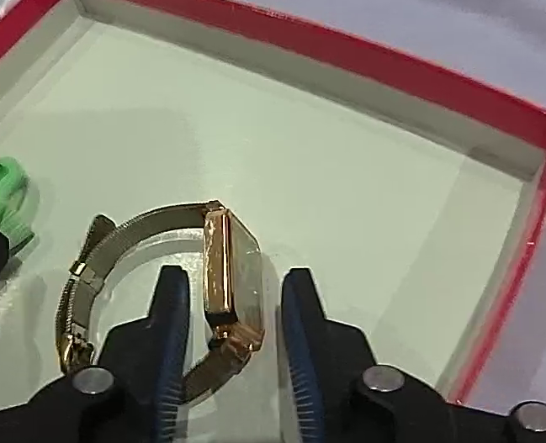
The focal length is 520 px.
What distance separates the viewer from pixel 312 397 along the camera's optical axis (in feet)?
0.284

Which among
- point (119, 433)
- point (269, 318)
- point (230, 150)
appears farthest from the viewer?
point (230, 150)

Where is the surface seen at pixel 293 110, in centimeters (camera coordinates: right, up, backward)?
(0.7, 3.7, -17.2)

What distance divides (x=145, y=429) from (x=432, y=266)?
3.70 inches

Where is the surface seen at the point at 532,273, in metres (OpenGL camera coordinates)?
(0.074, -0.017, -0.135)

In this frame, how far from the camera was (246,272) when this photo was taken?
0.441 feet

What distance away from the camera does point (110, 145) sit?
0.177 meters

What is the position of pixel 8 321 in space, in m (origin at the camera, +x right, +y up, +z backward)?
(-0.084, -0.035, -0.150)

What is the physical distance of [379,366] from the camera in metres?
0.086

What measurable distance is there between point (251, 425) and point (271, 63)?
11.8 cm

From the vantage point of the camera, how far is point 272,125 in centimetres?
17.1

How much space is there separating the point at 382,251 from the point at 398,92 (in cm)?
4.9

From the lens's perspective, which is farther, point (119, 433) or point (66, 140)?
point (66, 140)

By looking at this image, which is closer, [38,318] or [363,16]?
[38,318]

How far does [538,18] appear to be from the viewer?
0.164m

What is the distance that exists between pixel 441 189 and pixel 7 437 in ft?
0.429

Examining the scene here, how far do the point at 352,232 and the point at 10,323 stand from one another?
0.363 ft

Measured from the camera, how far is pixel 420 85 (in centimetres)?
14.7

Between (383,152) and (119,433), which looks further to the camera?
(383,152)

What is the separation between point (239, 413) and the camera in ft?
0.430

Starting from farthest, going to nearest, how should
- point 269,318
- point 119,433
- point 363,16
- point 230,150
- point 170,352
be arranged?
point 363,16, point 230,150, point 269,318, point 170,352, point 119,433

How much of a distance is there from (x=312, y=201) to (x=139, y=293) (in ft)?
0.193

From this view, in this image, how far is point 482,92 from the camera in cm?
13.6
